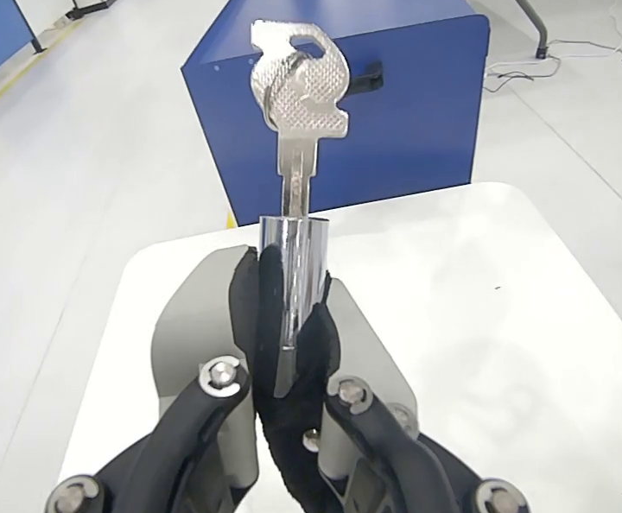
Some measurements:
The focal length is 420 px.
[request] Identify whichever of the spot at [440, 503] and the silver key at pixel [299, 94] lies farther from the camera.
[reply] the silver key at pixel [299, 94]
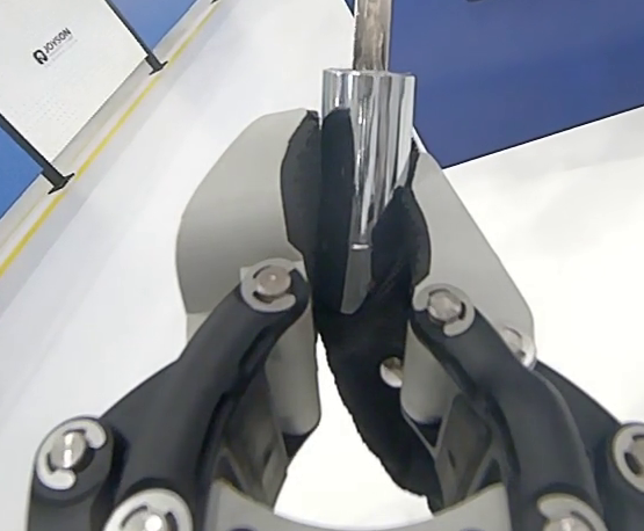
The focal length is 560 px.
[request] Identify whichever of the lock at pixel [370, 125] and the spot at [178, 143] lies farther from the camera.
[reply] the spot at [178, 143]
